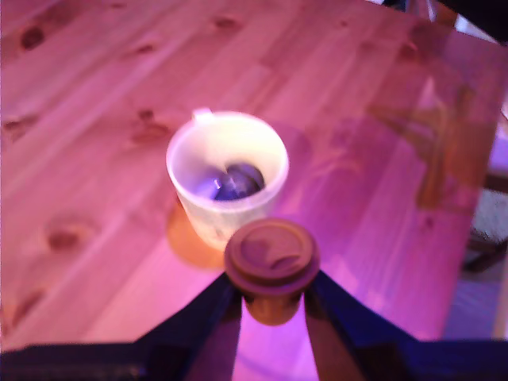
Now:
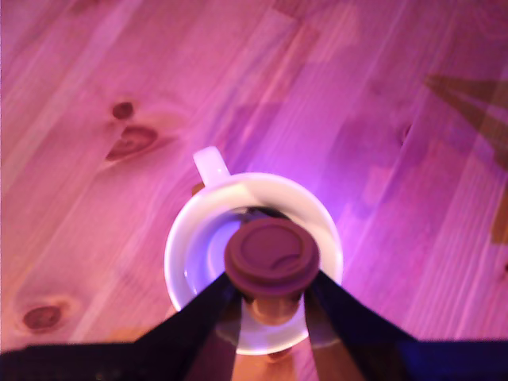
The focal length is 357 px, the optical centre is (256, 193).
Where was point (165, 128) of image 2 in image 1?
[174, 126]
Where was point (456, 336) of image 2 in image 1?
[390, 269]
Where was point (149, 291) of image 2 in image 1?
[148, 226]
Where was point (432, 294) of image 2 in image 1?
[369, 239]
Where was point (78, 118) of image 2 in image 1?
[114, 117]
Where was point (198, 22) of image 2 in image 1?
[205, 68]
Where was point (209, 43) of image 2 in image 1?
[211, 80]
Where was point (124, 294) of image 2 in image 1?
[128, 227]
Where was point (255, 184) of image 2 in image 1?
[231, 126]
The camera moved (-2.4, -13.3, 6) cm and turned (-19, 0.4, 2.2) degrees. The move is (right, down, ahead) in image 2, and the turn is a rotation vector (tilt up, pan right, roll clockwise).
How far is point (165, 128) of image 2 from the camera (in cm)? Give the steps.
Match in image 1: (174, 126)
Lens distortion: small
Corrected for the turn = (174, 126) rotated by (19, -0.4, -2.2) degrees = (155, -6)
Shift in y = -6 - 128 = -134 px
Pixels from centre = -6 - 193 = -199 px
Depth = (focal length * move down - pixels from centre * move ahead) / shift = (357 * (-13.3) - (-199) * 6) / (-134) = (-4748.1 - (-1194)) / (-134) = -3554.1 / (-134) = 26.5 cm
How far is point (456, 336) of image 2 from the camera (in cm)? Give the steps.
Match in image 1: (390, 269)
Lens distortion: small
Corrected for the turn = (390, 269) rotated by (19, -0.4, -2.2) degrees = (386, 144)
Shift in y = 144 - 336 = -192 px
Pixels from centre = 144 - 193 = -49 px
Depth = (focal length * move down - pixels from centre * move ahead) / shift = (357 * (-13.3) - (-49) * 6) / (-192) = (-4748.1 - (-294)) / (-192) = -4454.1 / (-192) = 23.2 cm
